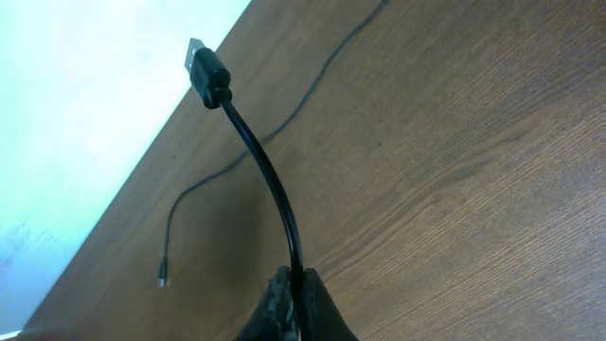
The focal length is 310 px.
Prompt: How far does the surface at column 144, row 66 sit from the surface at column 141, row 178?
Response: About 23.7cm.

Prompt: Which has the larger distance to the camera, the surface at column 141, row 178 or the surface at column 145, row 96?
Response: The surface at column 141, row 178.

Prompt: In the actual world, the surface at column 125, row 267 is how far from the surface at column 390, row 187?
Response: About 56.6cm.

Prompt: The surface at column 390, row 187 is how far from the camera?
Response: About 34.2cm.

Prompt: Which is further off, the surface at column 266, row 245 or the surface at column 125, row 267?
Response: The surface at column 125, row 267.

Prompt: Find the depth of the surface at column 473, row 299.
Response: About 28.7cm.

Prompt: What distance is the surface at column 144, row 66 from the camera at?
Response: About 48.8cm.

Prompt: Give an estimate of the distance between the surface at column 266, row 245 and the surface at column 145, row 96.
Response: About 33.6cm.

